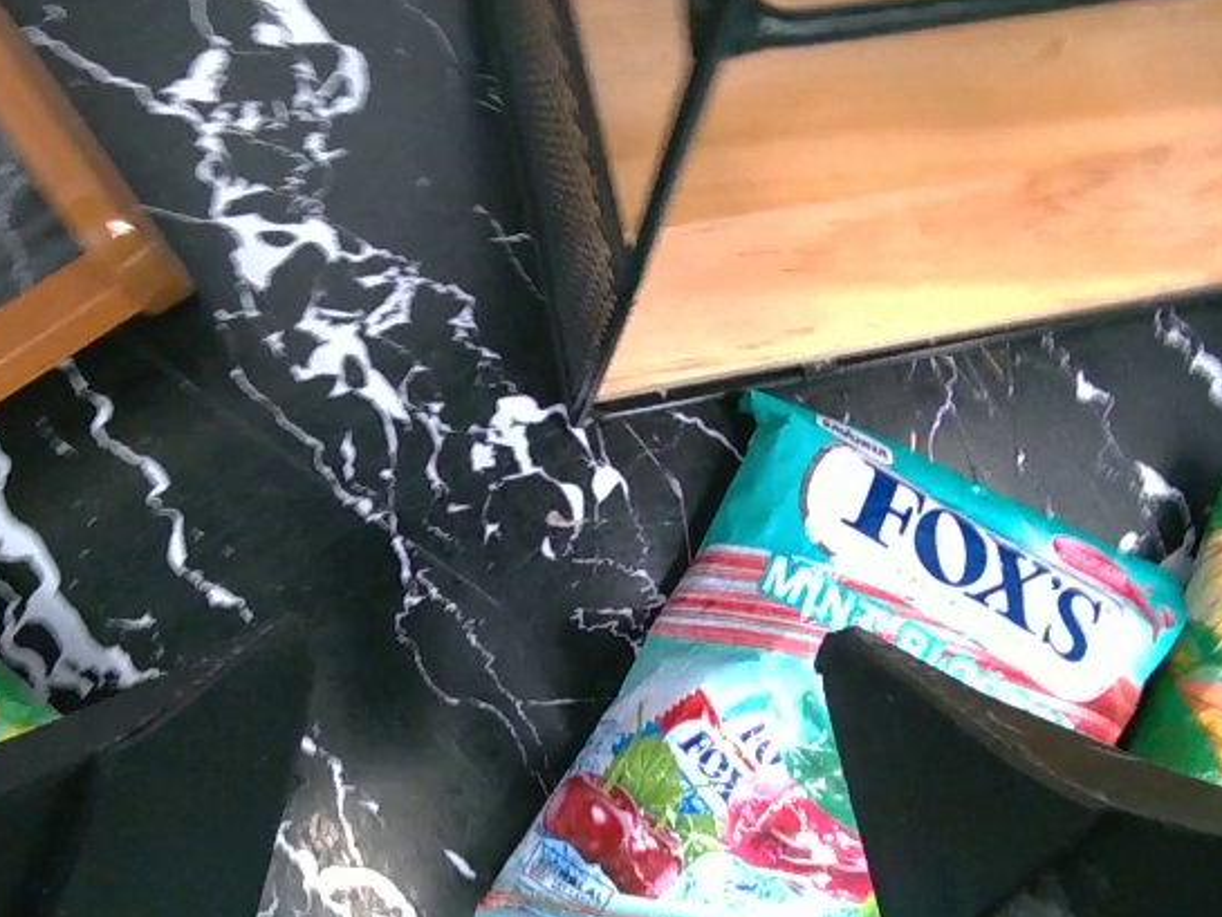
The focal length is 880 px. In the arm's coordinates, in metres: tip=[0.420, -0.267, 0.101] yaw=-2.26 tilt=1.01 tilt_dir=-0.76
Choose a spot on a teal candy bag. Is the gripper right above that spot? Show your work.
Teal candy bag: at (693, 873)
Going straight down, the gripper lands at: (540, 650)
Error right in the picture: about 0.036 m
Error up in the picture: about -0.052 m
Picture right, in the arm's axes = (cos(yaw), sin(yaw)) = (cos(-2.26), sin(-2.26)) = (-0.636, -0.772)
Picture up, in the arm's axes = (-sin(yaw), cos(yaw)) = (0.772, -0.636)
Move = error right * picture right + error up * picture up = 0.036 * (-0.636, -0.772) + (-0.052) * (0.772, -0.636) = (-0.063, 0.005) m
Goal = tip + move = (0.420, -0.267) + (-0.063, 0.005) = (0.357, -0.262) m
Distance to move = sqrt((-0.063)^2 + 0.005^2) = 0.063 m
Lined up (within 0.02 m)? 0.063 >= 0.02, so no
